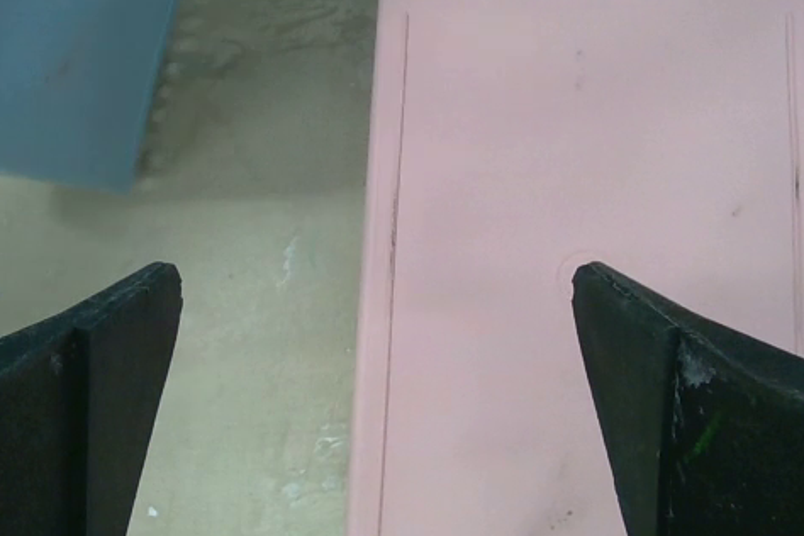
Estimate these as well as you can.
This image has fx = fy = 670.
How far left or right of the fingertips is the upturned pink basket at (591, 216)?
Looks like 8.9 centimetres right.
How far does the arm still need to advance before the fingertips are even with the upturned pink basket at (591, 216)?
That'd be 9.1 centimetres.
